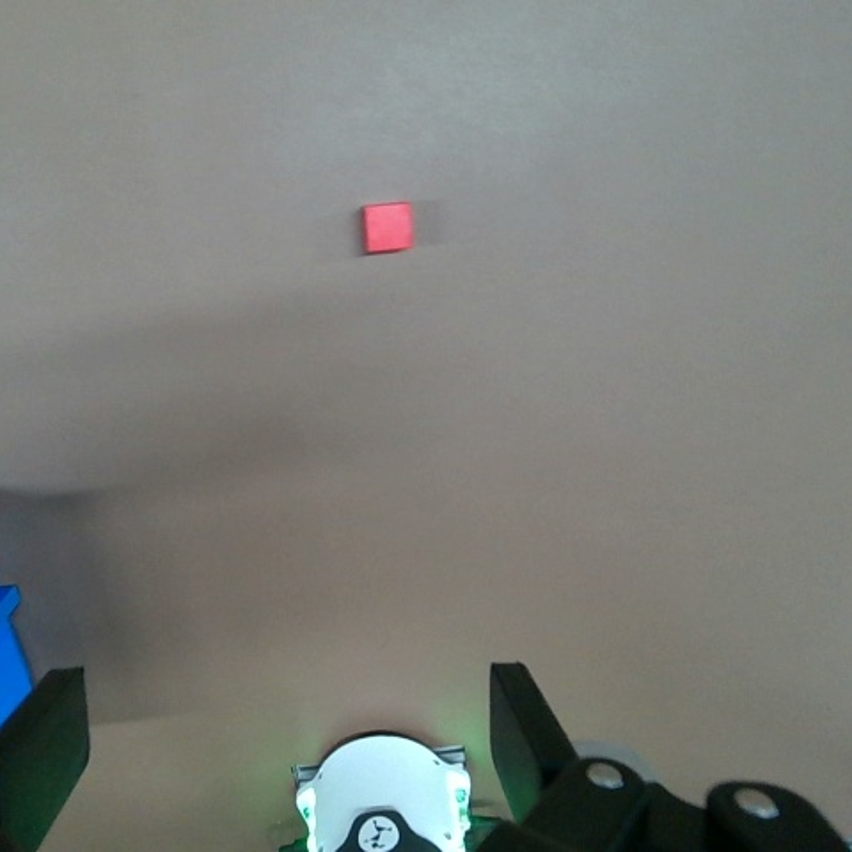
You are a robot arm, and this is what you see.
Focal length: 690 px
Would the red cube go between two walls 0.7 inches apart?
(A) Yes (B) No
B
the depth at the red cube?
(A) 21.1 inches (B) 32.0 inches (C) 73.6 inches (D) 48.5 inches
A
